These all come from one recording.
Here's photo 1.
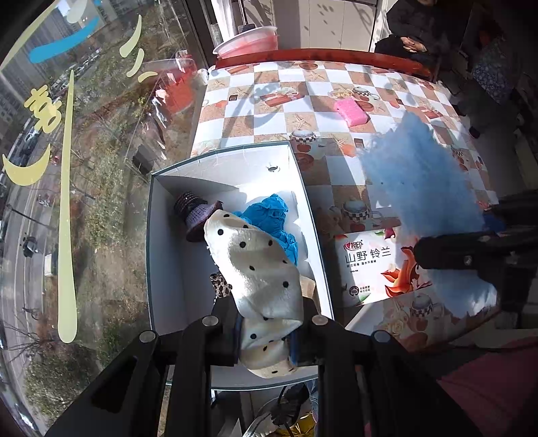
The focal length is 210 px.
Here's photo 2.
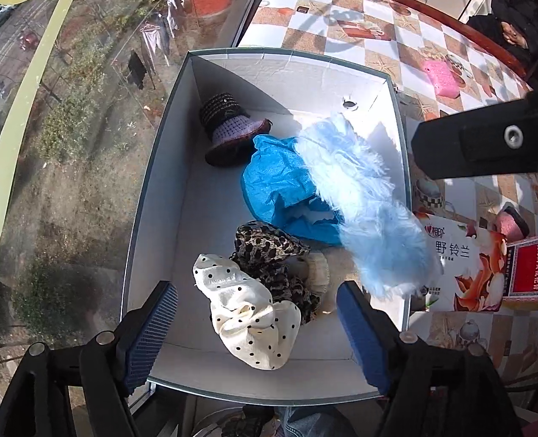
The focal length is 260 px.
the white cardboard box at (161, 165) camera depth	0.197 m.
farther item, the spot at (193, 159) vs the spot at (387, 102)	The spot at (193, 159).
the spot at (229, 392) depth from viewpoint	0.148 m.
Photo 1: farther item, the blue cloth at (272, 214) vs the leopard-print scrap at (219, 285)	The blue cloth.
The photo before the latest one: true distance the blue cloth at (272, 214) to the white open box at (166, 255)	0.166 m.
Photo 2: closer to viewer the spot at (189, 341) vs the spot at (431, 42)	The spot at (189, 341).
